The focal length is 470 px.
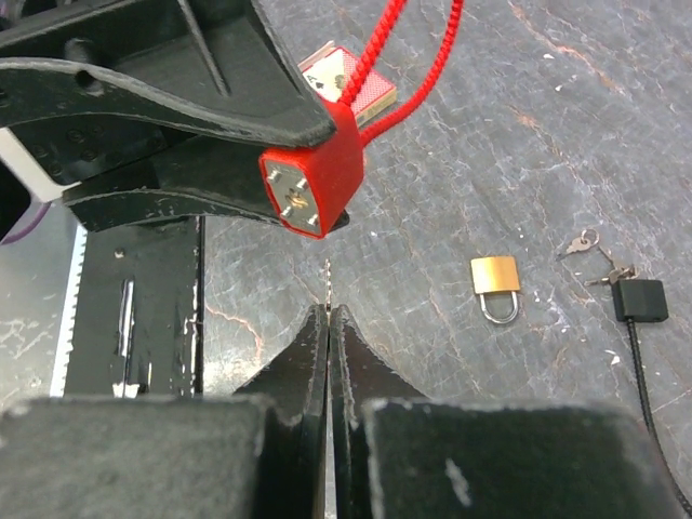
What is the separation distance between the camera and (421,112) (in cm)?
49.2

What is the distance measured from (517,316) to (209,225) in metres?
0.294

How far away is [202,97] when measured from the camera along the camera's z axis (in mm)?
145

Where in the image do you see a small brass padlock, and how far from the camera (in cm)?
(496, 283), 38.9 cm

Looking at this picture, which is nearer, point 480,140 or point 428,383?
point 428,383

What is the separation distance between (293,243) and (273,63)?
0.956 ft

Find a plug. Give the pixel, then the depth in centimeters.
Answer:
[641,300], 36.7 centimeters

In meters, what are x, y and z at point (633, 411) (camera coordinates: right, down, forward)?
(0.213, 0.113, 0.349)

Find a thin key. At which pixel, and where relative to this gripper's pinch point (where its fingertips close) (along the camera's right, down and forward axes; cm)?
(328, 283), offset (-1.1, 0.4, 26.3)

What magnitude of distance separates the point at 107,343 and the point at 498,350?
0.334m

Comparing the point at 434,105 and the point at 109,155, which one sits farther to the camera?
the point at 434,105

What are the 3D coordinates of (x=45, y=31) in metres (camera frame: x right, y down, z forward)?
(-0.097, -0.074, 0.148)

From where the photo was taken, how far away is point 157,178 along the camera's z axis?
0.616 ft

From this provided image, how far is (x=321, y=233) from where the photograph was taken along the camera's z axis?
15.2 cm

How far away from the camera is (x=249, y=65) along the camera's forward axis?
0.496ft

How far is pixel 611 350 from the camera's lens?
37.0cm

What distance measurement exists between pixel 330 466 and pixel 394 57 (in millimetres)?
525

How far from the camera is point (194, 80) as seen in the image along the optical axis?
15.1 centimetres

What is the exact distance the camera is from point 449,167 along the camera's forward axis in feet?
1.505

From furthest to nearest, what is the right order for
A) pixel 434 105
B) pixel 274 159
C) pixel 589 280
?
pixel 434 105 → pixel 589 280 → pixel 274 159
